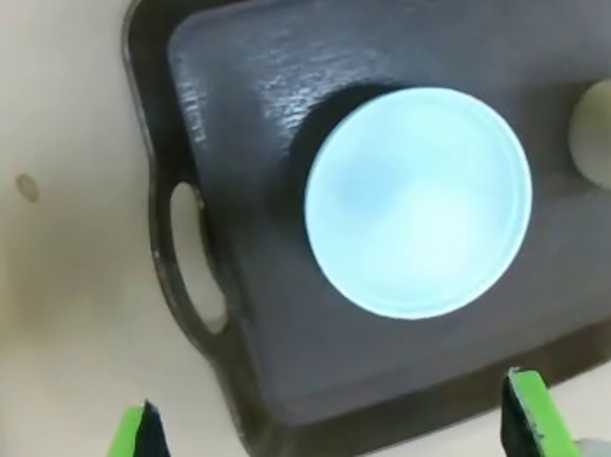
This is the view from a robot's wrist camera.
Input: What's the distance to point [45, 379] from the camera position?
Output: Around 34.2 cm
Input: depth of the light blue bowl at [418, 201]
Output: Around 32.2 cm
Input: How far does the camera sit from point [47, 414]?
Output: Around 34.8 cm
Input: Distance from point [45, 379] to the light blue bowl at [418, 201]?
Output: Around 23.6 cm
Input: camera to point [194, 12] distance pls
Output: Around 30.9 cm
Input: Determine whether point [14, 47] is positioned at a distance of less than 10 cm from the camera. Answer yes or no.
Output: No
